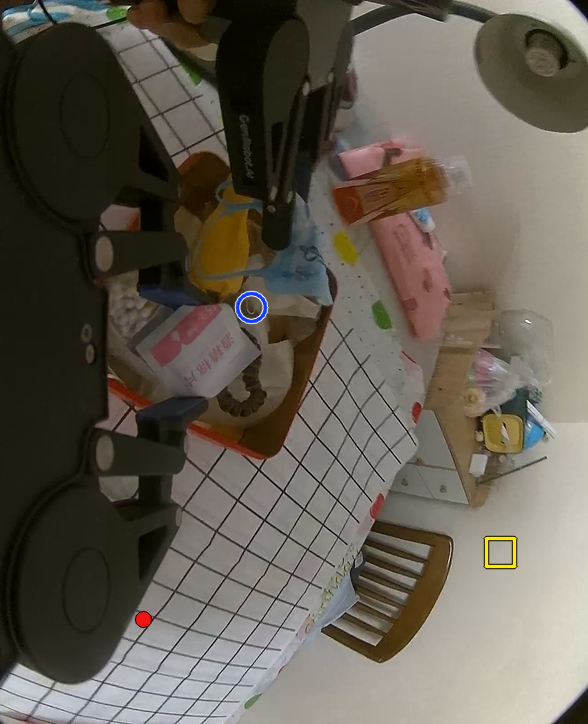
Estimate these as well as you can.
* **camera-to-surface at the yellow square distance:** 736 mm
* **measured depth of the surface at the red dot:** 226 mm
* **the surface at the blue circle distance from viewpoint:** 272 mm
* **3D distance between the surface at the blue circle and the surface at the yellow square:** 1062 mm
